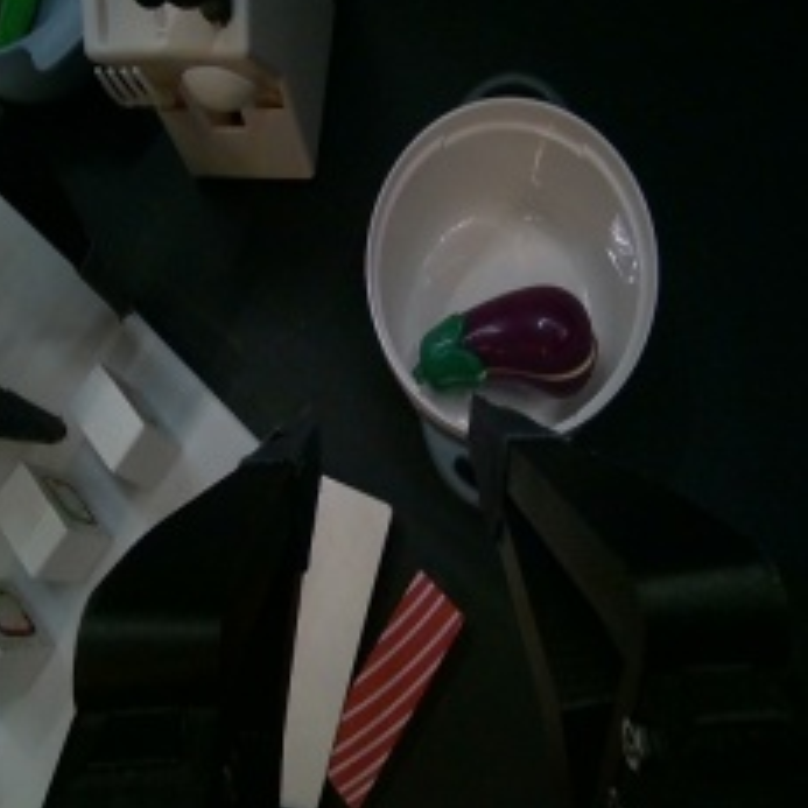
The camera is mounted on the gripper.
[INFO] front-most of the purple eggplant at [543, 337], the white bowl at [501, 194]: purple eggplant
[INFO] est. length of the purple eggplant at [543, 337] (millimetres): 70
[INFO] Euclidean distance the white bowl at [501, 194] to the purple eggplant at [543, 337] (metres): 0.064
